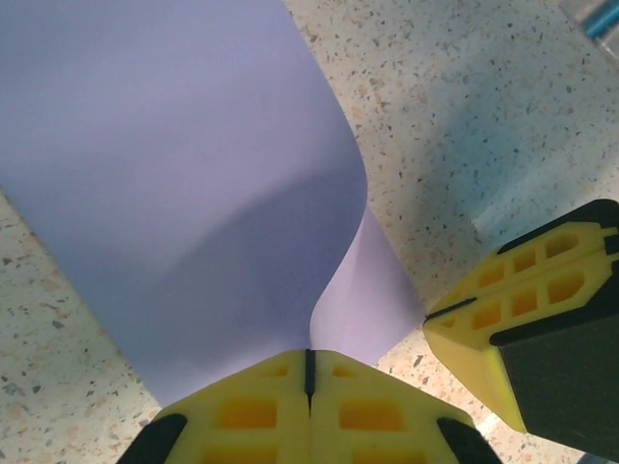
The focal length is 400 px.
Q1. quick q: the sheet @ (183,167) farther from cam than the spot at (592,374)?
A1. yep

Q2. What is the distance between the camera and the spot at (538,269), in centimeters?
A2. 12.0 centimeters

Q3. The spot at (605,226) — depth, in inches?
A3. 4.5 inches

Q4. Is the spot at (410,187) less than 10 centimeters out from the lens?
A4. nope

